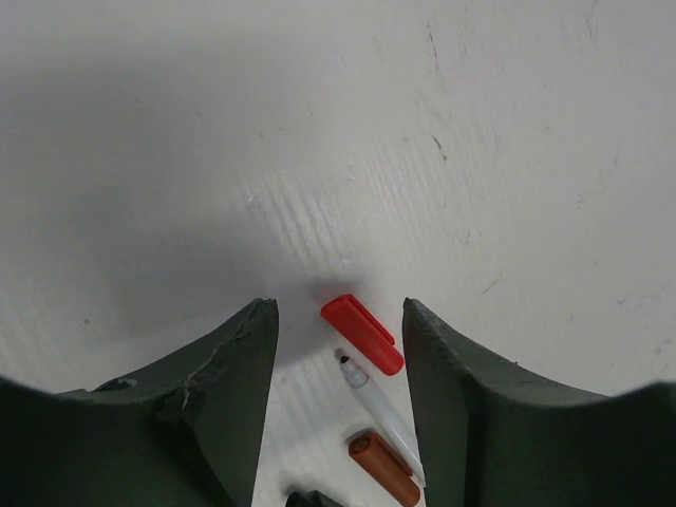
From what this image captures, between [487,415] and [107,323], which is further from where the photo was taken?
[107,323]

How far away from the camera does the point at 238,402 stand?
0.096 meters

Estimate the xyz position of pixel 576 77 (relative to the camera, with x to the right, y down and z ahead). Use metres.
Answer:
(0.111, -0.084, 0.191)

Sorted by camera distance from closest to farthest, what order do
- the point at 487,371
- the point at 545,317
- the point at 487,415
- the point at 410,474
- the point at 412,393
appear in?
1. the point at 487,415
2. the point at 487,371
3. the point at 412,393
4. the point at 410,474
5. the point at 545,317

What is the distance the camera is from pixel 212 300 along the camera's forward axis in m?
0.149

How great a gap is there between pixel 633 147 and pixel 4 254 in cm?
27.2

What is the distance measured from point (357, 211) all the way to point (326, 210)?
0.013 m

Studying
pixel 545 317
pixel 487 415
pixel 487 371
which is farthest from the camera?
pixel 545 317

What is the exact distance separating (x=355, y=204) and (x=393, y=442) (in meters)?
0.102

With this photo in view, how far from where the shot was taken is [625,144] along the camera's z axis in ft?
0.679

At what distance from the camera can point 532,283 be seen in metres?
0.198

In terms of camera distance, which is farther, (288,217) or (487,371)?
(288,217)

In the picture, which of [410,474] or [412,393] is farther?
[410,474]

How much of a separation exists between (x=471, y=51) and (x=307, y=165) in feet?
0.283

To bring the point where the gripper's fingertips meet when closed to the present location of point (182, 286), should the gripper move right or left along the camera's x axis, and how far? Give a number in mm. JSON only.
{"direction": "left", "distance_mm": 55}

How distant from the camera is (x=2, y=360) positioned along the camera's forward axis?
5.09 inches

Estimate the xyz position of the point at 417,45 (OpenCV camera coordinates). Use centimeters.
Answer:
(3.1, -8.4, 16.3)

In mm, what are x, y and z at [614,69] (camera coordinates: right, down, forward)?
(134, -91, 198)

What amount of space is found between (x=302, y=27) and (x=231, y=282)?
95mm

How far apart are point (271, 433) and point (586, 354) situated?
16.7 cm

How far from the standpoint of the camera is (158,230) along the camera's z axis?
0.459ft

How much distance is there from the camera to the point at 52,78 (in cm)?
12.5

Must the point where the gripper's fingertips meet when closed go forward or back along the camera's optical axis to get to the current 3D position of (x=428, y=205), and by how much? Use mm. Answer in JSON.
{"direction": "forward", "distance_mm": 24}

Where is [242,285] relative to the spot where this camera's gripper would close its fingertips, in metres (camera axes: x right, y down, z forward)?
(-0.035, -0.008, 0.002)

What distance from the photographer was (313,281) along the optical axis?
160 millimetres

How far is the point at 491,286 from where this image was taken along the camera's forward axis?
0.622 feet

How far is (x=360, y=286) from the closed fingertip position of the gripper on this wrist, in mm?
21
